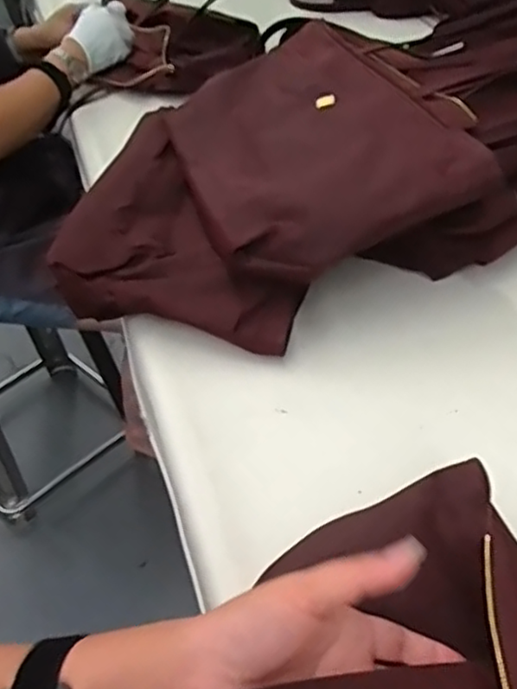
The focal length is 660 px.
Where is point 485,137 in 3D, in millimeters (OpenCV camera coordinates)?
(202, -184, 595)

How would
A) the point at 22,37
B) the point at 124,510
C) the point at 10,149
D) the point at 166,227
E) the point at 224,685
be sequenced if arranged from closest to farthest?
1. the point at 224,685
2. the point at 166,227
3. the point at 10,149
4. the point at 22,37
5. the point at 124,510

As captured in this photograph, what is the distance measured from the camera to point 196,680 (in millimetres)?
280

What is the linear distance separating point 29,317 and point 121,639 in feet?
2.71

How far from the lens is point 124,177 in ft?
2.32

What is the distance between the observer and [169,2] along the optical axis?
115.5cm

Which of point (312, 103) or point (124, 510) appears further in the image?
point (124, 510)

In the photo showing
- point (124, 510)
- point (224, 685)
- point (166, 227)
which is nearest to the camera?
point (224, 685)

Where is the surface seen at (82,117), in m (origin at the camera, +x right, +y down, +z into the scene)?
(-0.259, -0.334, 0.997)

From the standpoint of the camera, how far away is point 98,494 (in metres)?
1.39

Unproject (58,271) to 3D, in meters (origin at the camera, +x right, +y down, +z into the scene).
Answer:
(-0.174, -0.063, 0.582)

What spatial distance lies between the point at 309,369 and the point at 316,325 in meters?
0.06

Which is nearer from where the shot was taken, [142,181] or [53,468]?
[142,181]

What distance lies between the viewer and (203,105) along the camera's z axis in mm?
781

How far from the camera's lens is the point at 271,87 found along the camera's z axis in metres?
0.76

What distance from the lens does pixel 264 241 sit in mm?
542

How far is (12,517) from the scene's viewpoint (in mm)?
1278

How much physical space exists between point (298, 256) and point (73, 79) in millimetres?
647

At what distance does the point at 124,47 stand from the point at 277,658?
101.8 centimetres

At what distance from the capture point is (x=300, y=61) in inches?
29.83

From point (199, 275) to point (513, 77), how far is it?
356 mm

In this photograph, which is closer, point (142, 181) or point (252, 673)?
point (252, 673)

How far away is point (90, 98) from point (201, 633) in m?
0.89
